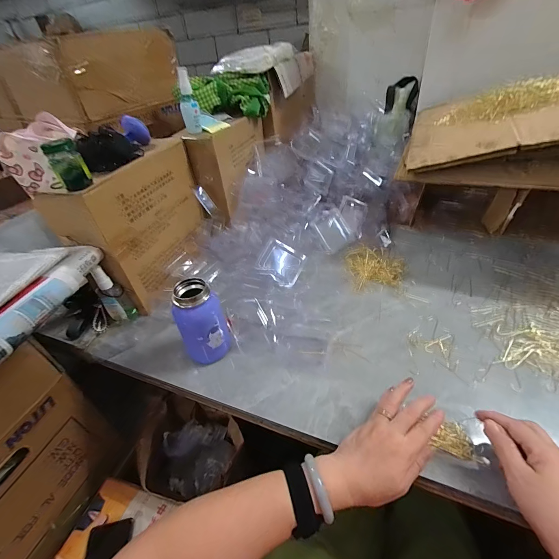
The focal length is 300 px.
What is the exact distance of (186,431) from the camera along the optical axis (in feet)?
2.39

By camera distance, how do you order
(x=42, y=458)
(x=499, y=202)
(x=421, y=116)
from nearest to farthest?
(x=42, y=458) → (x=499, y=202) → (x=421, y=116)

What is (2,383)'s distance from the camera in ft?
1.44

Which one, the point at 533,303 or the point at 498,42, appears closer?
the point at 533,303

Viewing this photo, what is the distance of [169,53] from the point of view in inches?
31.39

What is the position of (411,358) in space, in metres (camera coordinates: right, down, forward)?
(0.214, 0.129, 0.480)

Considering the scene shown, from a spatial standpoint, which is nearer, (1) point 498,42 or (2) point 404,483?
(2) point 404,483

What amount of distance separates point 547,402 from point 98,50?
108.2 centimetres

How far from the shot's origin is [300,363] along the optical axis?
0.49 meters

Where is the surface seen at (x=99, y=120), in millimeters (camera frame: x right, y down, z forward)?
(-423, -376, 698)

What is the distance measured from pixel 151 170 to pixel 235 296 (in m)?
0.30

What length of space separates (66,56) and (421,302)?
0.89 metres

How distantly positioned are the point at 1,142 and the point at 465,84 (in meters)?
1.13

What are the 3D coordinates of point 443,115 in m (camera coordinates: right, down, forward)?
(0.389, -0.388, 0.701)

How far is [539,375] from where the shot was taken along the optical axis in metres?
0.44

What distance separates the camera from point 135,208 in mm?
553

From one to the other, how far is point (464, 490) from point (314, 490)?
180 millimetres

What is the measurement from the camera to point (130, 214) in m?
0.54

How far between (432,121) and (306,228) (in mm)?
400

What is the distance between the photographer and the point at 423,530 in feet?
1.52

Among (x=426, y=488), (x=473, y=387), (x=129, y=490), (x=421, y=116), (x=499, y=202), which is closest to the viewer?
(x=426, y=488)

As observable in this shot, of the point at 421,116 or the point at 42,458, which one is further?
the point at 421,116

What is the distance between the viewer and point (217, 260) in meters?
0.69
